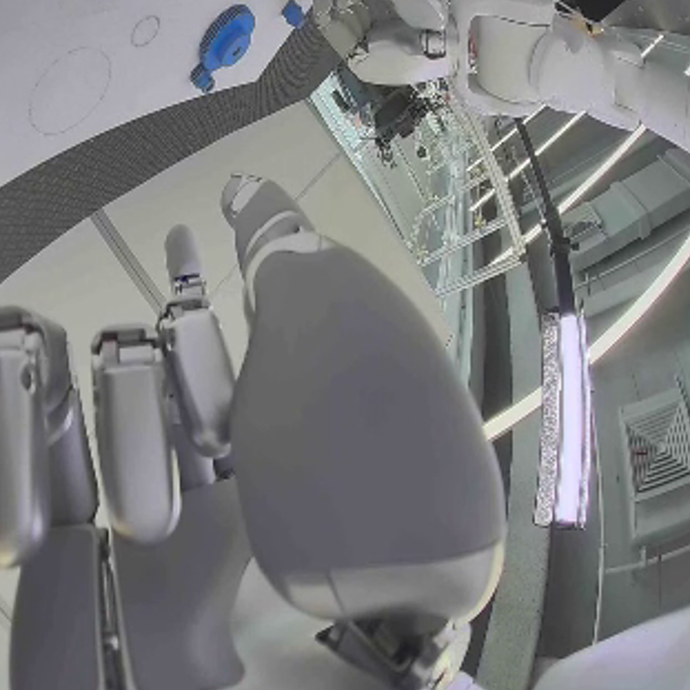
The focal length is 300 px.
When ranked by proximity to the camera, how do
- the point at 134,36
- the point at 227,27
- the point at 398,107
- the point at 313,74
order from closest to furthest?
the point at 134,36 < the point at 227,27 < the point at 313,74 < the point at 398,107

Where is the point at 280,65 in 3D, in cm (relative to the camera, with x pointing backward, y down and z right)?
(-38.8, -36.0, -8.5)

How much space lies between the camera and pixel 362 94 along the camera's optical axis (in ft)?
5.527

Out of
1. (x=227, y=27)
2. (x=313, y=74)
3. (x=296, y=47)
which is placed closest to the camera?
(x=227, y=27)

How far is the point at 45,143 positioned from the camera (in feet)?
0.381

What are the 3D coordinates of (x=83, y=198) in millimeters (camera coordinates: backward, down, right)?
(-219, -124, -277)

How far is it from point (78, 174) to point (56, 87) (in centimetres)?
11.7

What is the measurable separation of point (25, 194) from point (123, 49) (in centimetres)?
13.0

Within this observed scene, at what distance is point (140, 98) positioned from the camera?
18.0 cm

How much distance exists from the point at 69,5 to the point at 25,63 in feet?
0.117

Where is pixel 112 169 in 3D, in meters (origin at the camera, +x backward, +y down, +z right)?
(-0.231, -0.152, -0.247)

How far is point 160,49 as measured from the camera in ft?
0.502

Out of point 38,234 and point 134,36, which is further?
point 38,234

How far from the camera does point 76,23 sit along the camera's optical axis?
74mm

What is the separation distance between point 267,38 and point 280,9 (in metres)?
0.044

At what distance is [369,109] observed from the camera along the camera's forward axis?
176.8 centimetres

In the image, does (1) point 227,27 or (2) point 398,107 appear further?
(2) point 398,107

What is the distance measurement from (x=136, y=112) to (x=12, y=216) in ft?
0.456

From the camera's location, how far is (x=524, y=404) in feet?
5.102

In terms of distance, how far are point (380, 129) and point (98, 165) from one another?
1.938 metres

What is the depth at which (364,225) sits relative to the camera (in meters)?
1.374

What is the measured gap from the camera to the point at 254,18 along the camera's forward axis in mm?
201
